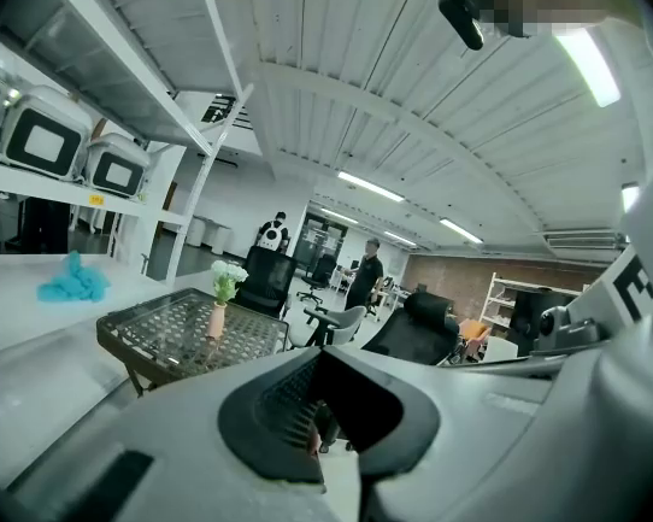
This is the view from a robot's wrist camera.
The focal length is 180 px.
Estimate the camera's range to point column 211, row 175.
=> 3.72 metres
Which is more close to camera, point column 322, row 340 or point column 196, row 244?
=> Point column 322, row 340
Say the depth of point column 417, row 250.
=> 5.39 metres
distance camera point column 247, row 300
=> 1.53 metres
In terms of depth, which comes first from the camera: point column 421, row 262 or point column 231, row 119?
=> Point column 231, row 119
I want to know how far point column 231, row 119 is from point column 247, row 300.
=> 1.40 metres
